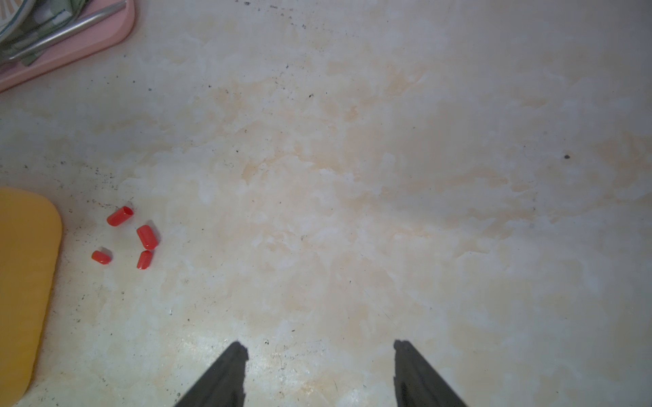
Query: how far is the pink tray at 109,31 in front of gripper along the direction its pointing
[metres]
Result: Approximately 0.253 m.
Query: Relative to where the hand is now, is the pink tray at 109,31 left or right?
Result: Left.
